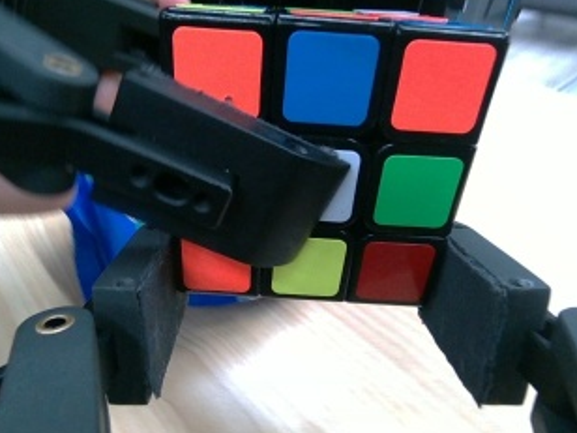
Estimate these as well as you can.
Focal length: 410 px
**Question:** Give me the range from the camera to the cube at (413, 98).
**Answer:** 6.8 cm

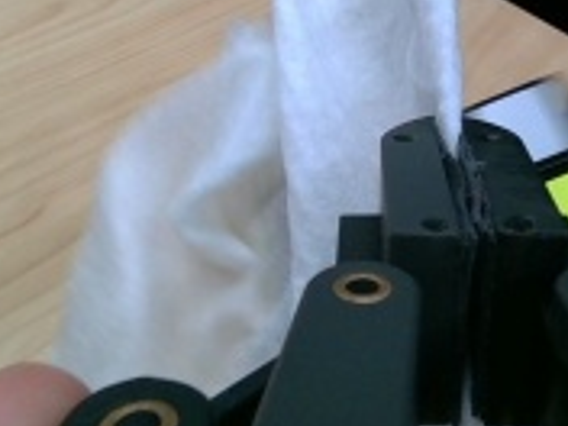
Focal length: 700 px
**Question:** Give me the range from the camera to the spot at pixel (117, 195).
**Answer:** 23.0 cm

